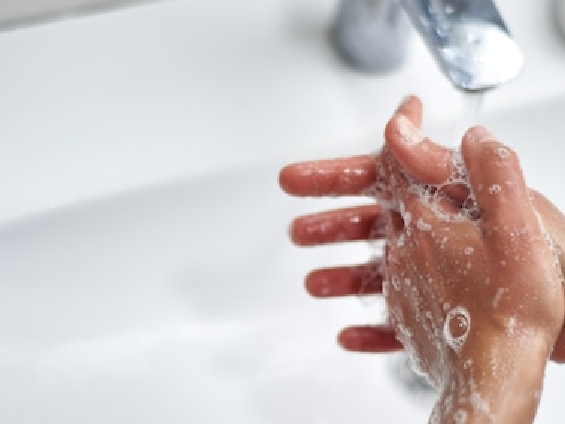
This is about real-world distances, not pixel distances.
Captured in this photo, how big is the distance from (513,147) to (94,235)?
0.30m

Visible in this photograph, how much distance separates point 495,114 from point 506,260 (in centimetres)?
22

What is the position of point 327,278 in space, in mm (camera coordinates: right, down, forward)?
(27, 40, 668)

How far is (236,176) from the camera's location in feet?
2.29

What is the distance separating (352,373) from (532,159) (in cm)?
20

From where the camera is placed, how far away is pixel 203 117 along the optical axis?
71 cm

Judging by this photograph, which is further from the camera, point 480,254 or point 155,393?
point 155,393

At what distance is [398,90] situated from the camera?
0.75 metres

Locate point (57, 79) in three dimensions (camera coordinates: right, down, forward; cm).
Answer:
(-14, -8, 71)

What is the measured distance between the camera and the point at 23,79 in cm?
71

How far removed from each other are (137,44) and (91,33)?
0.03m

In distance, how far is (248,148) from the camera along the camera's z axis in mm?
699

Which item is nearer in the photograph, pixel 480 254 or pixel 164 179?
pixel 480 254

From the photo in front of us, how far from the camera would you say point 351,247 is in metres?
0.76

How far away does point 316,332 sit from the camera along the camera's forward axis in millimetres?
738

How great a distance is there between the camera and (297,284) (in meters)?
0.75

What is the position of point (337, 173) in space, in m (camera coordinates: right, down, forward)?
(0.03, -0.02, 0.62)

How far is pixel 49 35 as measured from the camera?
728 millimetres

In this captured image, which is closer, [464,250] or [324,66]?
[464,250]

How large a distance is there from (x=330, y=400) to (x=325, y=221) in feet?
0.42

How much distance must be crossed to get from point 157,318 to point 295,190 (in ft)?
0.49
